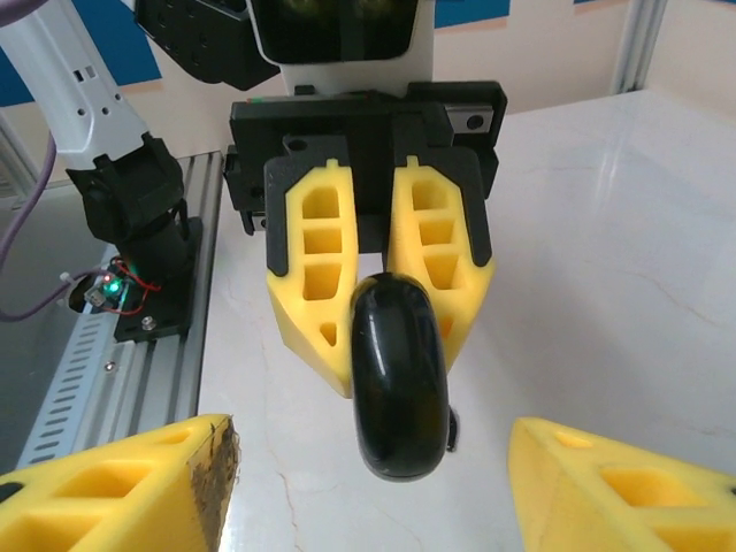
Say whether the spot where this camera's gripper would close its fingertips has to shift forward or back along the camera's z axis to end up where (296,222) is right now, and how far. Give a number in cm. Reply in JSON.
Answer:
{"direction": "forward", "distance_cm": 3.4}

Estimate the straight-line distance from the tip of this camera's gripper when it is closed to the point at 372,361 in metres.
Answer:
0.016

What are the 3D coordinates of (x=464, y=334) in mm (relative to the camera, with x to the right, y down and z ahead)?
(27, 16, 121)

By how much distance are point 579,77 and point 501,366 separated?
2.174 ft

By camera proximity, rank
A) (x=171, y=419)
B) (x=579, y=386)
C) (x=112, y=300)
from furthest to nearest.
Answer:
(x=112, y=300) → (x=171, y=419) → (x=579, y=386)

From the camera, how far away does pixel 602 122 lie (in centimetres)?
67.1

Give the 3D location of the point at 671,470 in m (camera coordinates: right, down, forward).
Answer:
(0.046, 0.030, 0.068)

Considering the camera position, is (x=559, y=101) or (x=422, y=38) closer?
(x=422, y=38)

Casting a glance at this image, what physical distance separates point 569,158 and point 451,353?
57.0cm

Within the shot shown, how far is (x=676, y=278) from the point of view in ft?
1.335

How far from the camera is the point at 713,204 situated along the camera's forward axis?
1.591 feet

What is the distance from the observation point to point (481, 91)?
0.158m

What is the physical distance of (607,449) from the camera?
0.244 ft

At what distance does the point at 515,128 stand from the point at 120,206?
22.02 inches

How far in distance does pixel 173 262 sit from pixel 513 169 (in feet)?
1.423

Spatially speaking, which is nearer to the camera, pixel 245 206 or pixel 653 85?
pixel 245 206

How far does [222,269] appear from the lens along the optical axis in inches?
19.58

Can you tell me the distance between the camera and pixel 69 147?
0.367 m

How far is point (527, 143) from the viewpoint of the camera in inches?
25.44

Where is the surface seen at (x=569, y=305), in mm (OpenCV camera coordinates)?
(182, 28, 397)

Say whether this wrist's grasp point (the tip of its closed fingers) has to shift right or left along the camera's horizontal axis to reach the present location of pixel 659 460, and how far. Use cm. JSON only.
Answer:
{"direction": "right", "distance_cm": 4.5}

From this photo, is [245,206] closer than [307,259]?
No

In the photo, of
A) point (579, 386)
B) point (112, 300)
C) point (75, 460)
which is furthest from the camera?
point (112, 300)

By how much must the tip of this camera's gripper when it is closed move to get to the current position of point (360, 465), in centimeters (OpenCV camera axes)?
(-0.4, 9.7, 21.4)

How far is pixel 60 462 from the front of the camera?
6.9cm

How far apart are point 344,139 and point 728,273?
42.9 centimetres

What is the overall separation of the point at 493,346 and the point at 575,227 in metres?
0.198
